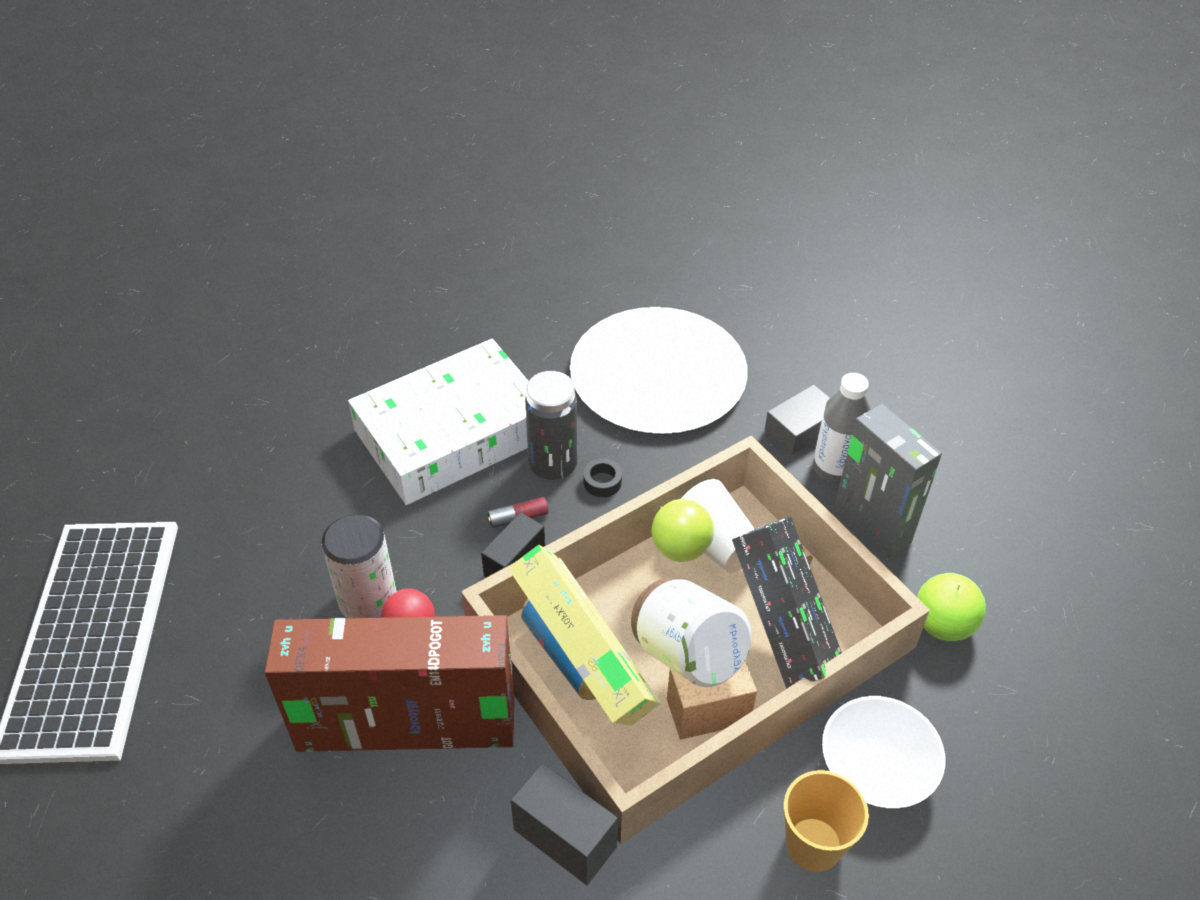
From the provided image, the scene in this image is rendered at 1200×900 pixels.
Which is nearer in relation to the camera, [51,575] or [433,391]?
[51,575]

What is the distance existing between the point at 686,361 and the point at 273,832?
2.601 feet

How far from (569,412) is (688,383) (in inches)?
9.80

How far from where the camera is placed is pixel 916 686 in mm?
1291

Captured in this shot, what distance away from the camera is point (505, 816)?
119.1 cm

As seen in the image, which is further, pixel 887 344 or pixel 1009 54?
pixel 1009 54

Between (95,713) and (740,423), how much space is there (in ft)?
2.720

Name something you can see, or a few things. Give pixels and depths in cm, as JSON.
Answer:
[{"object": "box", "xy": [512, 544], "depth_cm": 135.4}]

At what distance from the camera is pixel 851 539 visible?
4.354 ft

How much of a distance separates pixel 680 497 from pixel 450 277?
21.52 inches

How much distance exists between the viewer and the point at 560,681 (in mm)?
1288

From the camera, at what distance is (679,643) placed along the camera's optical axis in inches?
45.42

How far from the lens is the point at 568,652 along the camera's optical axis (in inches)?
45.41

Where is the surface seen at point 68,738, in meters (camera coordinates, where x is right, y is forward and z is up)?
(-0.547, 1.225, -0.297)

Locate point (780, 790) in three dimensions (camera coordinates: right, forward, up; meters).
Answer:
(0.183, 1.211, -0.346)

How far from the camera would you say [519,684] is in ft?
4.063

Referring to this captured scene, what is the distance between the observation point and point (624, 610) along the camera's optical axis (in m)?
1.349
